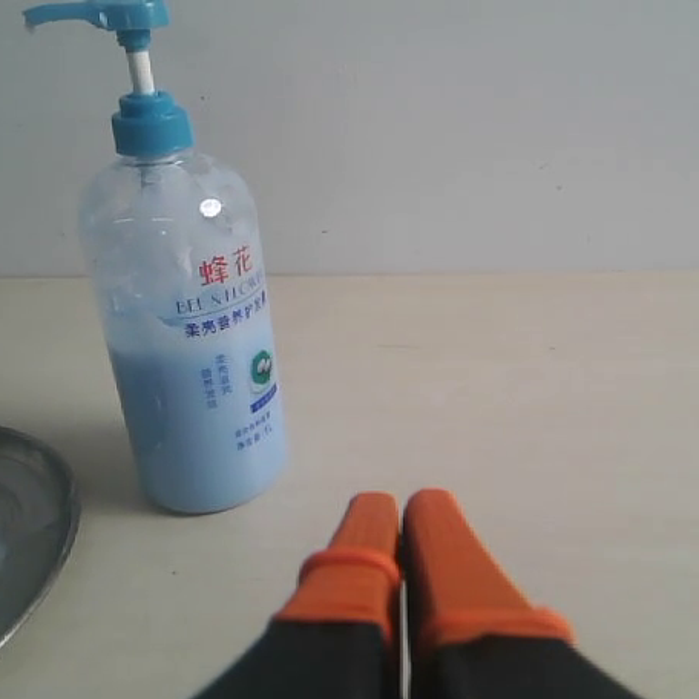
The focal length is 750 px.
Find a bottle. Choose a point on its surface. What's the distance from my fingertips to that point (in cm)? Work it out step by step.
Where the fingertips would meet: pixel (403, 552), depth ≈ 12.0 cm
Bottle: pixel (169, 230), depth ≈ 34.1 cm
Ahead = object depth − fingertip depth = 34.1 − 12.0 = 22.1 cm
Right of the fingertips ≈ -10.2 cm
Down from the fingertips ≈ -8.3 cm
Distance = √(ahead² + right² + down²) = √(22.1² + (-10.2)² + (-8.3)²) = 25.7 cm
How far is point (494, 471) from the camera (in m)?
0.439
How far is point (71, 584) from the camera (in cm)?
38.1
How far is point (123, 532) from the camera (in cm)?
41.1
